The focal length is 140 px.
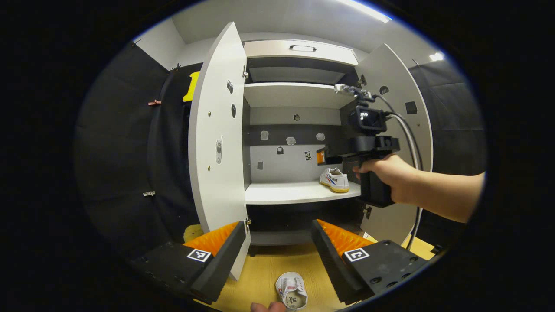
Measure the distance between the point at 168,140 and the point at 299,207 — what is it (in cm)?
95.6

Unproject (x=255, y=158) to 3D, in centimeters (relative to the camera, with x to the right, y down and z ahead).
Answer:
(-11.5, 1.0, 69.9)

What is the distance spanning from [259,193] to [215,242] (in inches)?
15.79

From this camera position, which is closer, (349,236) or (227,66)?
(349,236)

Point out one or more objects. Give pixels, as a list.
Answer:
- floor (269, 268)

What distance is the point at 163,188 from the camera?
71.4cm

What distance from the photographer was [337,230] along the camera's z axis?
0.368ft

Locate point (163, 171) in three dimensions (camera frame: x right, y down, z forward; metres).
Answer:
(-0.788, 0.115, 0.714)

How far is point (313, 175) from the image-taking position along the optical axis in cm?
71.6

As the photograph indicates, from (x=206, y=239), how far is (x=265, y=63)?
681 millimetres

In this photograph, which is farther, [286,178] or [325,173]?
[286,178]

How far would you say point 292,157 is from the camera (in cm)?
70.6

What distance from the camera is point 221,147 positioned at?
26.5 centimetres

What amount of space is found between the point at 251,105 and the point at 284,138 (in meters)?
0.260

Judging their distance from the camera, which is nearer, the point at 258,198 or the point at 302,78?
the point at 258,198

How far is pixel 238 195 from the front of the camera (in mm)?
358

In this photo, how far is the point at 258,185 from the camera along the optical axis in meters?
0.637

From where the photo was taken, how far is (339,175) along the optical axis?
445 millimetres
